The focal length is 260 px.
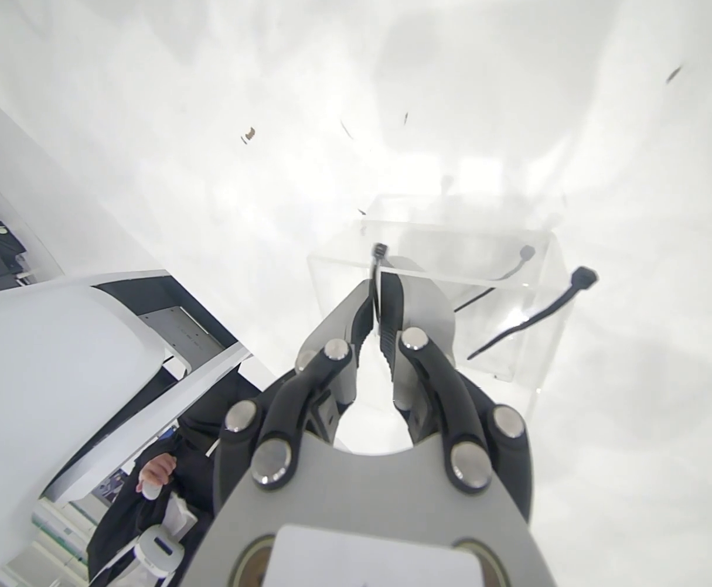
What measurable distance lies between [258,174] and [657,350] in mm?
206

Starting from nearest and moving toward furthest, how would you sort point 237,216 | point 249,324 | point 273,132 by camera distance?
1. point 273,132
2. point 237,216
3. point 249,324

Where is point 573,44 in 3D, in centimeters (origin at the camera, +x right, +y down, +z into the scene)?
(6.3, -7.2, 6.7)

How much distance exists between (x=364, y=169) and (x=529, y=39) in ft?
0.230

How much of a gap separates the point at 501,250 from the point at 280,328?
184mm

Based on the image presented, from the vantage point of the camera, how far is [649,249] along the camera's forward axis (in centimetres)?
8.3

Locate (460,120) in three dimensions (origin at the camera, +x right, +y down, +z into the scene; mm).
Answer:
(39, -64, 90)

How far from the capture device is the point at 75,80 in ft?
0.604

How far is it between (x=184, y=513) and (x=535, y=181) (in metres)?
1.359

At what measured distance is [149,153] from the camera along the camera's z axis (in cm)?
19.0

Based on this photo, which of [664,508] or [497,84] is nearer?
[497,84]

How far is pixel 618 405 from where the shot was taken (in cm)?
11.7

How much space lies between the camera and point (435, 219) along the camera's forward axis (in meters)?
0.114

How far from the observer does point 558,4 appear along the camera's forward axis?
64 mm

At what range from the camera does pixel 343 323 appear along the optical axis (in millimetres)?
97

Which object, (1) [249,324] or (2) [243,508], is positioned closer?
(2) [243,508]

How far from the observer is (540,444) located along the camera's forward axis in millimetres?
153
